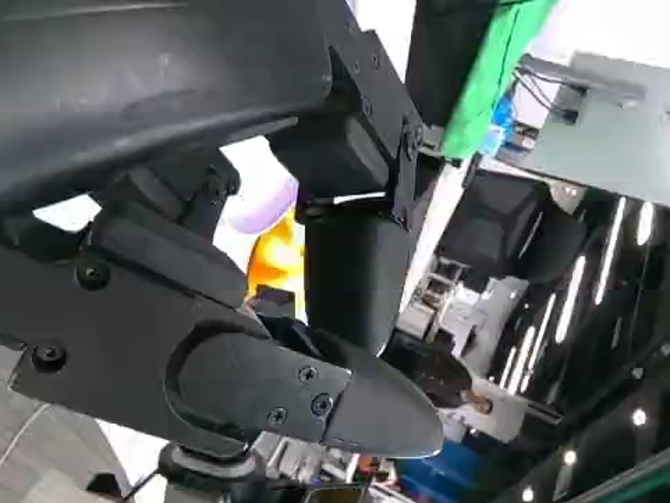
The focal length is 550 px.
Input: I need to know which of pixel (x=471, y=243) and pixel (x=592, y=350) is farther from the camera.
Output: pixel (x=592, y=350)
Input: Give the depth of pixel (x=560, y=396) relative to the camera.
Output: 5.82 m
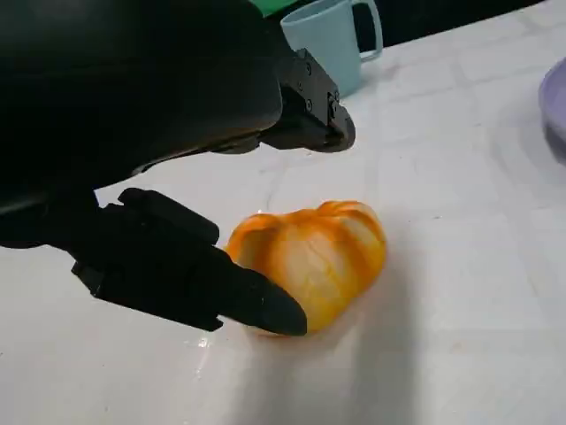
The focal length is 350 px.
Input: I need to know which of pixel (x=444, y=146) and pixel (x=503, y=168) is farther from the camera.
Output: pixel (x=444, y=146)
Input: Give the depth of pixel (x=107, y=357) relative to the camera.
Output: 0.24 m
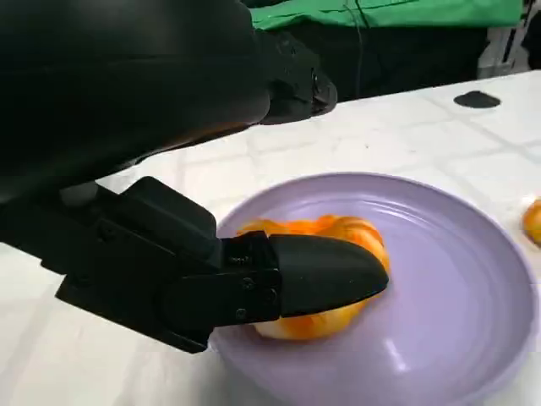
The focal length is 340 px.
Input: I need to know which of pixel (x=380, y=213) and pixel (x=488, y=237) is farther from the camera.
Output: pixel (x=380, y=213)
Input: Give the depth of pixel (x=407, y=222) relative to the camera.
Output: 0.27 m
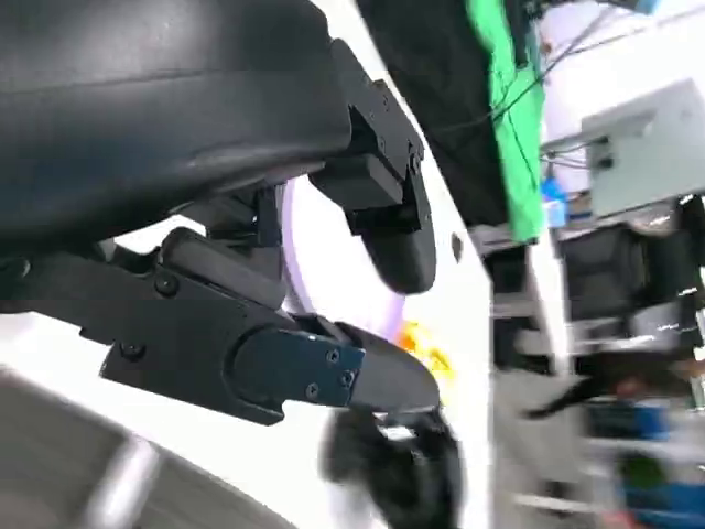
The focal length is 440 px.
Input: I need to know which of pixel (x=369, y=283) and pixel (x=511, y=254) is farther from the camera.
Output: pixel (x=511, y=254)
Input: Give the depth of pixel (x=192, y=510) relative to the camera.
Output: 0.99 m
